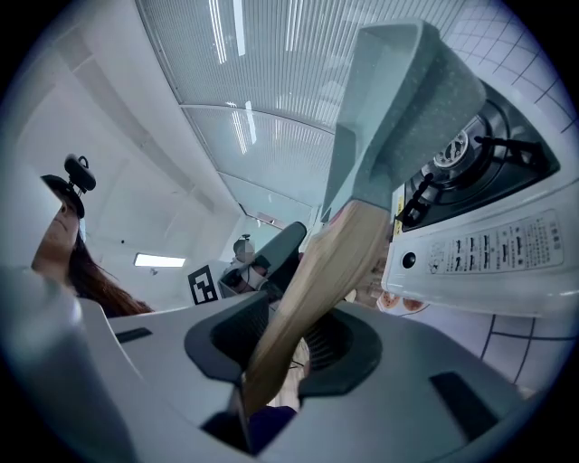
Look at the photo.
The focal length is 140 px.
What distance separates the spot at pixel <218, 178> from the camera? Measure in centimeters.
193.6 centimeters.
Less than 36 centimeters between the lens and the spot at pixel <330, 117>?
No.
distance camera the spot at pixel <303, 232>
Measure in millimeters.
183 millimeters.
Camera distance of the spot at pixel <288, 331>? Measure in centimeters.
6.9 centimeters.
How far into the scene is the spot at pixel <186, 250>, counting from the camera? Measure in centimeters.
303.7 centimeters.
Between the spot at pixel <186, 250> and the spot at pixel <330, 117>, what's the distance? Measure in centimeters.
393.2 centimeters.
